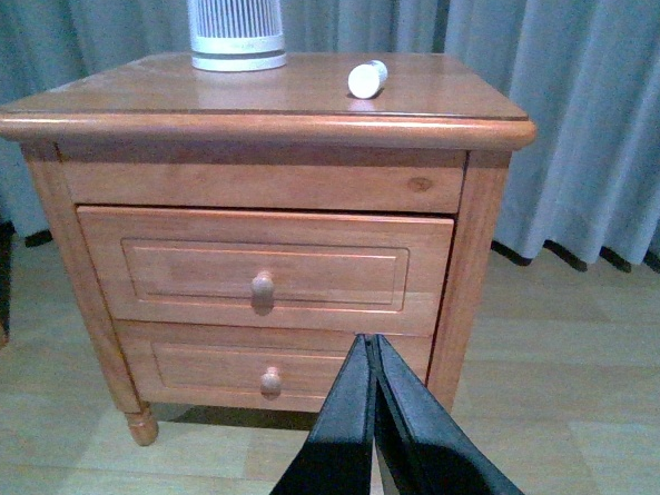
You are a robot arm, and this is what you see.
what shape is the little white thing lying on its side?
a short cylinder
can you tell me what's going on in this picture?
a wooden nightstand with drawers stands in front of a blue-grey curtain, with two white objects on top and a dark pointed gripper poking in from the bottom.
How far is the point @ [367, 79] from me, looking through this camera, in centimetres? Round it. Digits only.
41
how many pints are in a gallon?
8 pints
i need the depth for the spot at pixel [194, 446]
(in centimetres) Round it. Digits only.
66
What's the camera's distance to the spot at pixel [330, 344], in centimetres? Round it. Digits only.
51
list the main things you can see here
wooden nightstand, two white objects, curtain, black gripper
